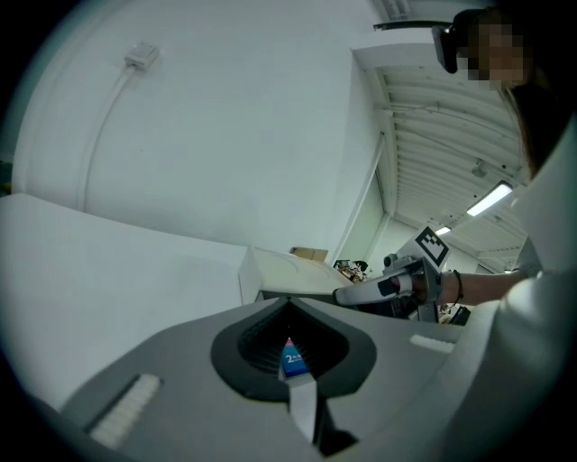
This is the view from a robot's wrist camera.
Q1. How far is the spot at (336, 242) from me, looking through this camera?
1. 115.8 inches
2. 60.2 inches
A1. 2

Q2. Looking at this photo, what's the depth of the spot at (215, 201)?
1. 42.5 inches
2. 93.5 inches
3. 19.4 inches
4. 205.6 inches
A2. 3

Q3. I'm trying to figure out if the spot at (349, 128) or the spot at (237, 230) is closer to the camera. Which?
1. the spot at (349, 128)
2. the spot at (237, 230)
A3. 2

